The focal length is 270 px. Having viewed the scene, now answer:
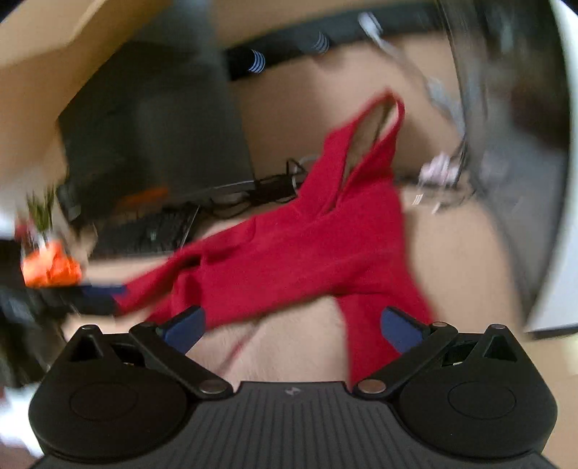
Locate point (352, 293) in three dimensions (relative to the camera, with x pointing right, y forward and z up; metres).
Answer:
(0.073, 0.318, -0.061)

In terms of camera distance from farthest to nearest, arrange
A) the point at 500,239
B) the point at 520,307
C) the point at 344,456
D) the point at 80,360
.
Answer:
the point at 500,239
the point at 520,307
the point at 80,360
the point at 344,456

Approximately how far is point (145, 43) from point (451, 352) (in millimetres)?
651

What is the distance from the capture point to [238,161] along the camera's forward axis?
46.1 cm

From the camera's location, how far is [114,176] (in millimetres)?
598

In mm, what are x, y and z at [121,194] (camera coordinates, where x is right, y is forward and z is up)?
(-460, 622, 129)

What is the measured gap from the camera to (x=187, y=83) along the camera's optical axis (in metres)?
0.406

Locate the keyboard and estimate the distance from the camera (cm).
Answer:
(151, 230), 58.6 cm

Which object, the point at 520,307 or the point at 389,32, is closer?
the point at 520,307

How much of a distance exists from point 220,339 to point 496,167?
0.462 meters

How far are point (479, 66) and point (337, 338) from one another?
44.6 cm

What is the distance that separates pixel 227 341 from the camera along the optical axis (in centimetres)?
32.0

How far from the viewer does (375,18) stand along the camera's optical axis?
36.0cm

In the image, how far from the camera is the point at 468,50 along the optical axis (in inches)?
10.88

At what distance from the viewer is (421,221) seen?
0.400 m

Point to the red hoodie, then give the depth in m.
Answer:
(307,245), 0.369 m

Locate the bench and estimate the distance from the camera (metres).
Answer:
[455,252], 0.324 metres

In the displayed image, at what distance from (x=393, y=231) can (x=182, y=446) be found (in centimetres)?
35.6

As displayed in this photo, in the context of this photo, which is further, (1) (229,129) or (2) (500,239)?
(1) (229,129)

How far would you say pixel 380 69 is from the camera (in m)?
0.445
